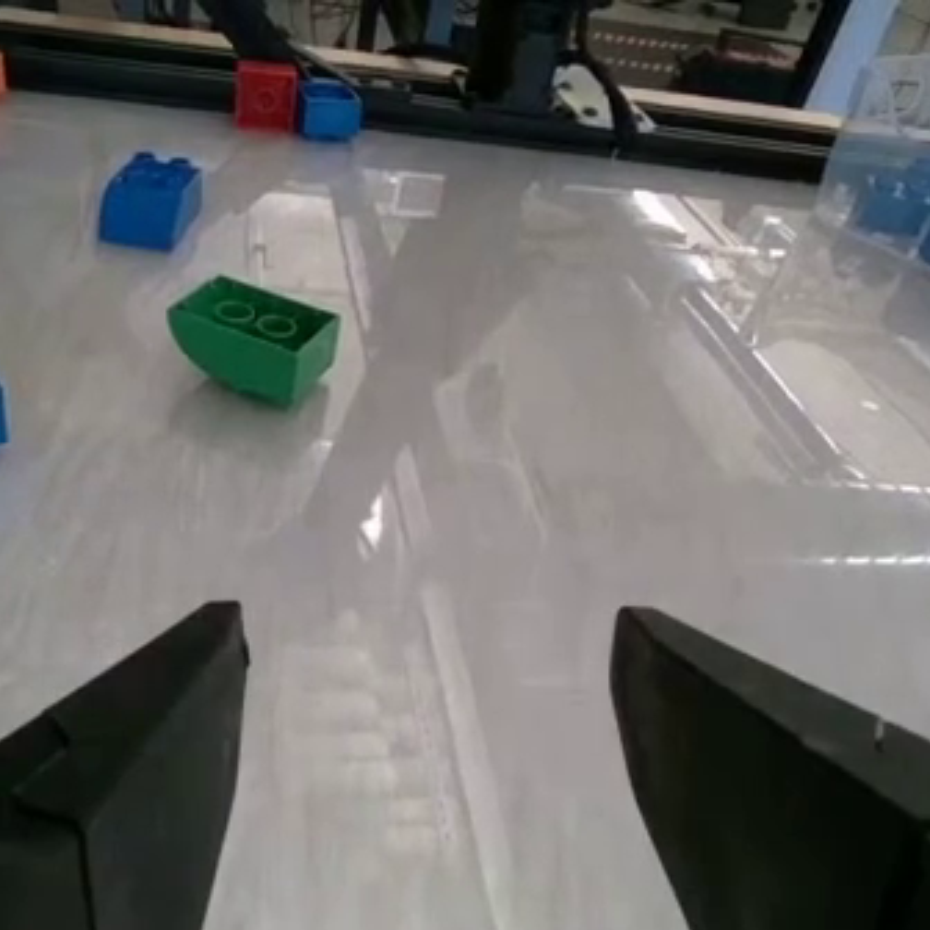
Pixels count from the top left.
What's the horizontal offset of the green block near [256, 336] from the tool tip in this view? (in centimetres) 3.7 to the left
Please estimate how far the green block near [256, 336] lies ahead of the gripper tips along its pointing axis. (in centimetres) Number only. 19.2
